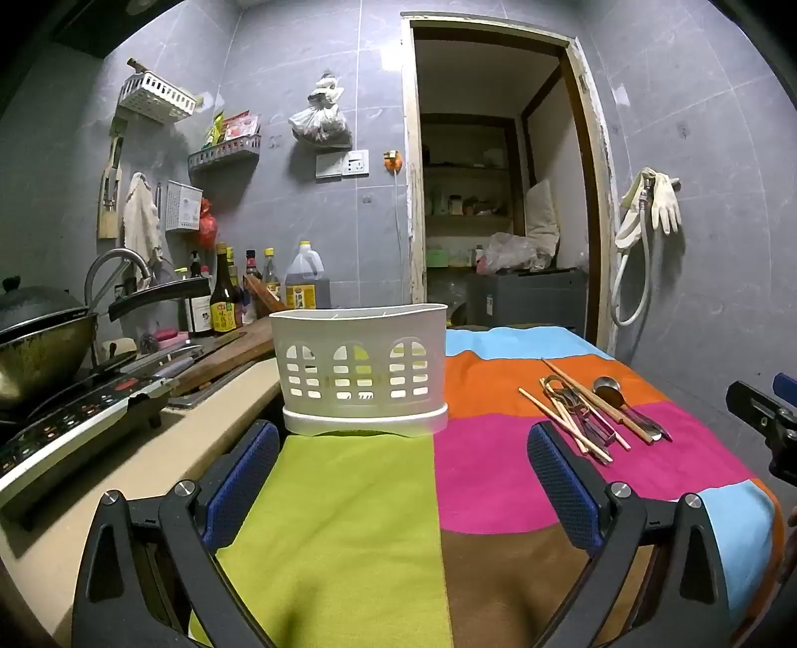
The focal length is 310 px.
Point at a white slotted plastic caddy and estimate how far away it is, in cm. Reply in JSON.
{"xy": [352, 368], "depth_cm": 28.9}
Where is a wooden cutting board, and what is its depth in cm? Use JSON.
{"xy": [258, 340], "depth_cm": 56.3}
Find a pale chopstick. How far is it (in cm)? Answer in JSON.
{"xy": [521, 390], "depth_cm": 38.6}
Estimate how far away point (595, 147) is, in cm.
82.3
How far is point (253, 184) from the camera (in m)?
0.87
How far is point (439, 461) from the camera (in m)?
0.25
